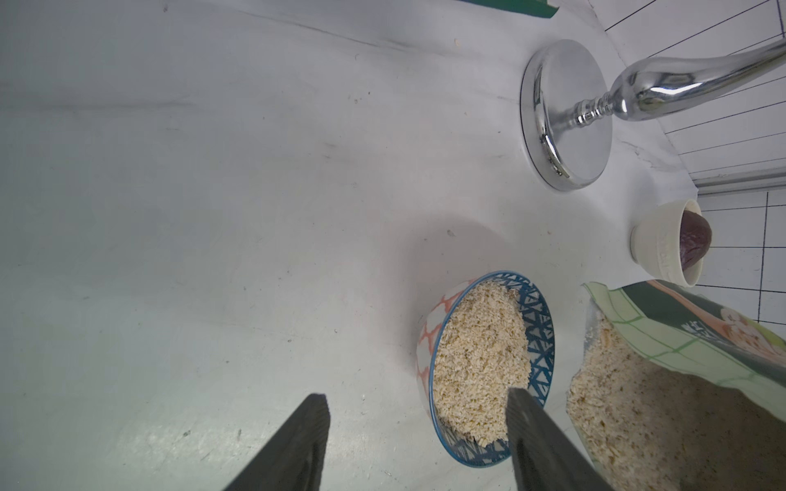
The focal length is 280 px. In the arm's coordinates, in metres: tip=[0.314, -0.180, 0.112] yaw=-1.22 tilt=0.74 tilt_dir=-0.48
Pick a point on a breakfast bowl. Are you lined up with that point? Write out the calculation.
Breakfast bowl: pixel (540, 323)
Where the gripper would land if it went straight down: (318, 330)
Gap right in the image ≈ 0.150 m
Gap up in the image ≈ -0.005 m (measured in the arm's xy plane; from this camera angle, the point appears above the landing spot)
Image right, in the arm's axes = (cos(yaw), sin(yaw)) = (cos(-1.22), sin(-1.22)) = (0.344, -0.939)
Image up, in the arm's axes = (-sin(yaw), cos(yaw)) = (0.939, 0.344)
Move = gap right × image right + gap up × image up = 0.150 × (0.344, -0.939) + (-0.005) × (0.939, 0.344) = (0.047, -0.143) m
Target = tip + move = (0.314, -0.180) + (0.047, -0.143) = (0.361, -0.323) m
Distance to move = √(0.047² + (-0.143)²) = 0.151 m
Lined up (within 0.02 m)? 0.151 ≥ 0.02, so no
